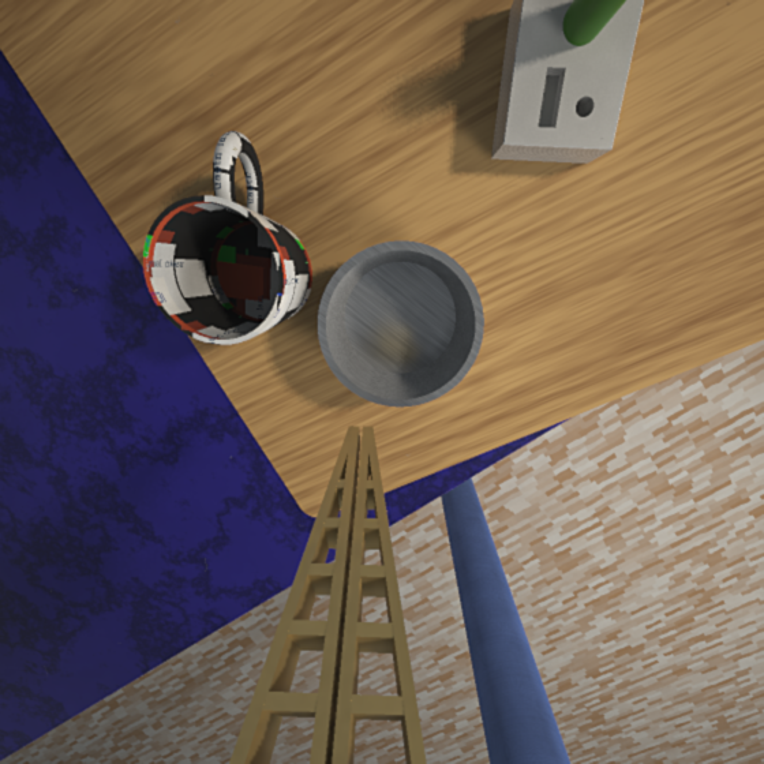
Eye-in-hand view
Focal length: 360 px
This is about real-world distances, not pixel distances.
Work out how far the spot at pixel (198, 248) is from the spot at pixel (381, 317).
Approximately 12.1 cm
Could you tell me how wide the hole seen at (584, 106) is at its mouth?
Approximately 0.9 cm
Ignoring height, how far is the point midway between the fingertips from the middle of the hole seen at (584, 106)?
Approximately 18.0 cm
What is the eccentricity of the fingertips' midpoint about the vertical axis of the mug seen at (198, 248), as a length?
Approximately 9.9 cm
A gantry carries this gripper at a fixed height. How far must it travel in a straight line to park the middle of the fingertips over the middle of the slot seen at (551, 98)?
Approximately 17.3 cm
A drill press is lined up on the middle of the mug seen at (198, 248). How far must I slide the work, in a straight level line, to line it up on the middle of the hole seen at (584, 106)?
Approximately 20.8 cm
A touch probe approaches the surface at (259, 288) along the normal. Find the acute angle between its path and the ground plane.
Approximately 90°
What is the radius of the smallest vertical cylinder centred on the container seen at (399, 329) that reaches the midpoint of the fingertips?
Approximately 3.1 cm
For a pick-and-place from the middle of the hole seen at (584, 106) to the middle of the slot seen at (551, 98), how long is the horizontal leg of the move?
Approximately 1.8 cm
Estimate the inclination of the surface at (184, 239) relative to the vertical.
Approximately 1°
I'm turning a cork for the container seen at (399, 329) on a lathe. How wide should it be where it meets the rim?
Approximately 8.8 cm
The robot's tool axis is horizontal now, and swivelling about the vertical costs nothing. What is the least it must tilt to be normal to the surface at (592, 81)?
Approximately 90°
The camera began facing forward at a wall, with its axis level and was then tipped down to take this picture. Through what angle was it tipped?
Approximately 72°
